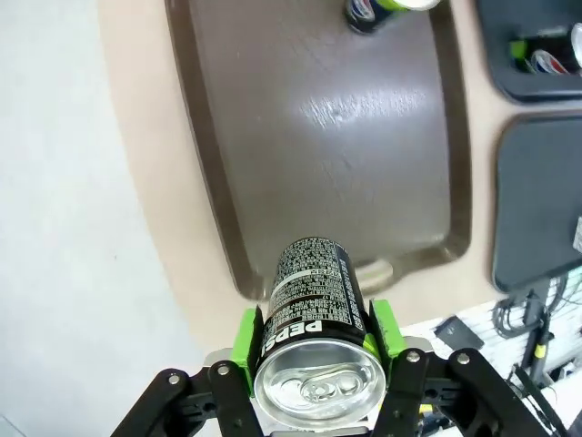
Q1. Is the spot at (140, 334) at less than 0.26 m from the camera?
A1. No.

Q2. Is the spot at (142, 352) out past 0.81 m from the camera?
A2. No.

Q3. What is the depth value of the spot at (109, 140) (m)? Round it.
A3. 0.32 m.

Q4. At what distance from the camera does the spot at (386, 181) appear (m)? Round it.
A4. 0.35 m.

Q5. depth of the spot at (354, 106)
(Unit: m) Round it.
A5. 0.32 m.

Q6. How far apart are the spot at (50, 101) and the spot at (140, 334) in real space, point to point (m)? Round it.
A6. 0.34 m.

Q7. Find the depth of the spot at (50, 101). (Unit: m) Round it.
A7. 0.29 m.

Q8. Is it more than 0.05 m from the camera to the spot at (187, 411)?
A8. Yes.

